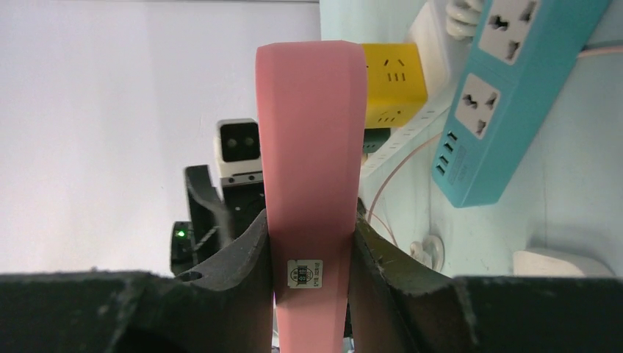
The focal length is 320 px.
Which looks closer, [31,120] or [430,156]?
[430,156]

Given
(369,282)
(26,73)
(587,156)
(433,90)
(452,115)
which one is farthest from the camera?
(26,73)

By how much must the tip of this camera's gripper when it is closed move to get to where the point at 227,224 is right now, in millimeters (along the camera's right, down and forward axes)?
(-61, 16, 76)

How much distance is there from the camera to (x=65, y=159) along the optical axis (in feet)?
2.683

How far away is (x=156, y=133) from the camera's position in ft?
2.782

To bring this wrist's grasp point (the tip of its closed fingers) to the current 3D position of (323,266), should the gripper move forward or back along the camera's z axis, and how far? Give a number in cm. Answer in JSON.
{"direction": "back", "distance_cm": 3.4}

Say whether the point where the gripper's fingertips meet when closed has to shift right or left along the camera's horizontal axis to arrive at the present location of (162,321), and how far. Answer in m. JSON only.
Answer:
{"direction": "left", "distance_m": 0.019}

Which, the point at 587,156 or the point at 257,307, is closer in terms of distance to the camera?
the point at 257,307

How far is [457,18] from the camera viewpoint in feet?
0.746

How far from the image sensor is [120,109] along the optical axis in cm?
82.7

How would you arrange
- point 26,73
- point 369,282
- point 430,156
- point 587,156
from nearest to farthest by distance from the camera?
point 369,282, point 587,156, point 430,156, point 26,73

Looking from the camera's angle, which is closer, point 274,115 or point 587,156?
point 274,115

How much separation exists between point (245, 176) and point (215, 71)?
0.628 m

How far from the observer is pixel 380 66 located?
27.1 centimetres

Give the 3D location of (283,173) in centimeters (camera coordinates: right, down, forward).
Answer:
(-0.9, -0.1, 9.7)

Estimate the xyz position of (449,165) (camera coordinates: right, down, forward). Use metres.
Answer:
(0.105, -0.010, 0.245)

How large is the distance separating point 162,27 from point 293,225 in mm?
911

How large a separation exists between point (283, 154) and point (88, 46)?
960 mm

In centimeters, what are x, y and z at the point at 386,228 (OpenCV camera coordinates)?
(10.4, 7.3, 45.6)

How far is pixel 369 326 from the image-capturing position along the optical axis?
0.286 feet

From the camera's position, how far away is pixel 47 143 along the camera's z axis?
0.808 meters

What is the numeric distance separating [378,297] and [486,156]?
0.169 m

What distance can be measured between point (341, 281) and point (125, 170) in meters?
0.893

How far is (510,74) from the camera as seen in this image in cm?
17.7

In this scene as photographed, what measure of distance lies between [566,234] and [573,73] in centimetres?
9.2

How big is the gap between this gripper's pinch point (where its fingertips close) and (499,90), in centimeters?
13.5

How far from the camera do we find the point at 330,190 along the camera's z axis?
101 millimetres
